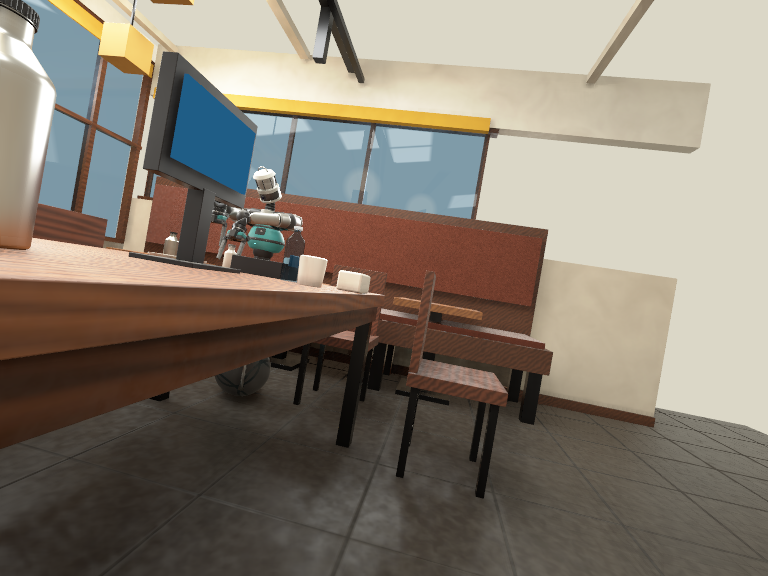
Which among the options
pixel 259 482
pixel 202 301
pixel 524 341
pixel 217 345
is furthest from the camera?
pixel 524 341

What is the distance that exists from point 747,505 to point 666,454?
2.077ft

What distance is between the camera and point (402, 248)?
3.633 meters

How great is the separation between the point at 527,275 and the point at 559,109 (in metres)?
1.663

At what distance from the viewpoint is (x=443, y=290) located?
11.679 feet

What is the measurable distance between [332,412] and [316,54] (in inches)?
109.83

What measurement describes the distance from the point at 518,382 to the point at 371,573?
2642 mm

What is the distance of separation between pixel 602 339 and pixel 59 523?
383.8 centimetres

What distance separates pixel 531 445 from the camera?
7.728ft

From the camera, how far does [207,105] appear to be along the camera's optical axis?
44.30 inches

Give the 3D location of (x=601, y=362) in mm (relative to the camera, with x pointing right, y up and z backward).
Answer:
(2046, -701, -3442)

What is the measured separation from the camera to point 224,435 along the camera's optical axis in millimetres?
1779

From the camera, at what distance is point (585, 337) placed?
11.383ft

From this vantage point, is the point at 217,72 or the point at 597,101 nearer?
the point at 597,101

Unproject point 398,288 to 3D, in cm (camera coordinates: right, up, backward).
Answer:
(14.6, -0.5, -367.9)

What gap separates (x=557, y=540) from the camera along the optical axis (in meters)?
1.398

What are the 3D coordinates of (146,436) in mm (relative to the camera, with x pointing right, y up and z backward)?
(-1067, -667, -1643)

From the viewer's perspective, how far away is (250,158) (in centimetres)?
139.8

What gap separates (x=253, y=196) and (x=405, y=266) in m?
1.827

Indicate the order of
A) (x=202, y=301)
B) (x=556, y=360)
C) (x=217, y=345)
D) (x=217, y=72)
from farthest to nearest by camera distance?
(x=217, y=72) → (x=556, y=360) → (x=217, y=345) → (x=202, y=301)

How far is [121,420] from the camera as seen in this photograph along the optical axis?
175.1 cm

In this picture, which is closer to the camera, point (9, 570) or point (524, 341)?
point (9, 570)

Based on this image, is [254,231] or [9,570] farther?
[254,231]
